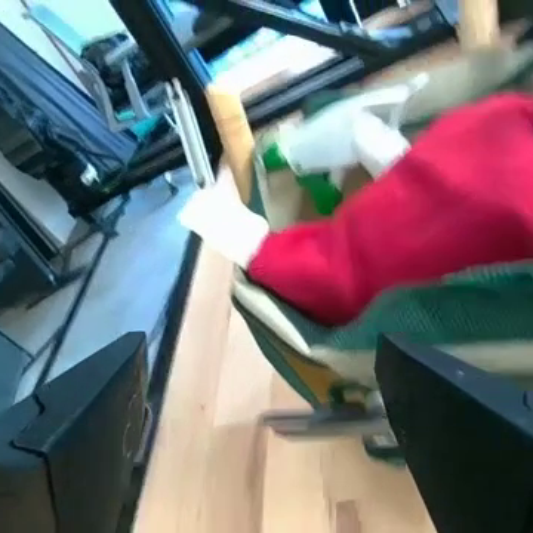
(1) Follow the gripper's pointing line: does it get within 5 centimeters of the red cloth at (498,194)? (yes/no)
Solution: no
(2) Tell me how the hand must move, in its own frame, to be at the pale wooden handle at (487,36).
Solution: right 10.9 centimeters, up 7.8 centimeters and forward 14.4 centimeters
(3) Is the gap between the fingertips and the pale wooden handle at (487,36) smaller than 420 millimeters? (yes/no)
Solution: yes
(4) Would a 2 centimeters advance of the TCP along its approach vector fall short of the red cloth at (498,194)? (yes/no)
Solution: yes
